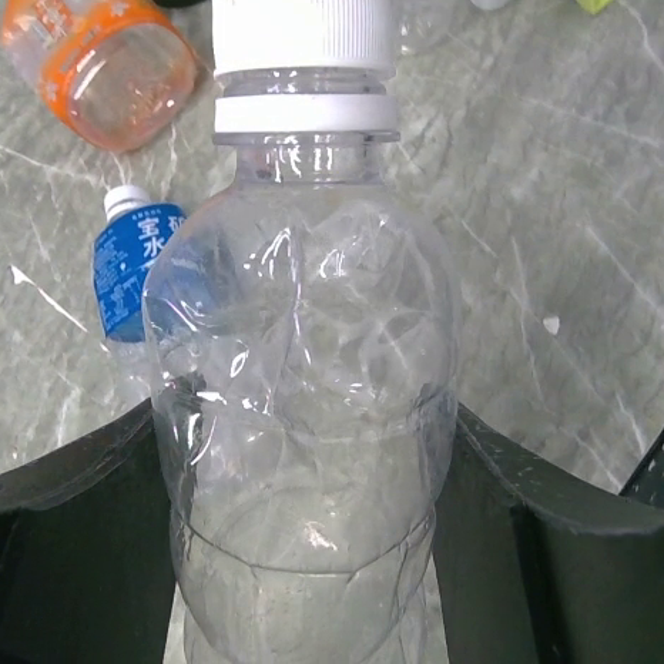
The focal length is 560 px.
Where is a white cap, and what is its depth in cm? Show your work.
Pixel: (128, 197)
Edge pixels: (105, 208), (144, 190)
Size in pixels = √((144 - 105)² + (208 - 190)²) = 43 px
Real size ≈ 2.7 cm
Depth = focal length × real size / size in pixels = 560 × 2.7 / 43 = 35.2 cm
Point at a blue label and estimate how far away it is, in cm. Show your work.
Pixel: (131, 242)
Edge pixels: (105, 332), (148, 205)
Size in pixels = √((148 - 105)² + (332 - 205)²) = 134 px
Real size ≈ 8.1 cm
Depth = focal length × real size / size in pixels = 560 × 8.1 / 134 = 33.9 cm
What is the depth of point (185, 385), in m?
0.094
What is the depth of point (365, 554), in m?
0.090
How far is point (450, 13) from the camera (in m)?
0.362
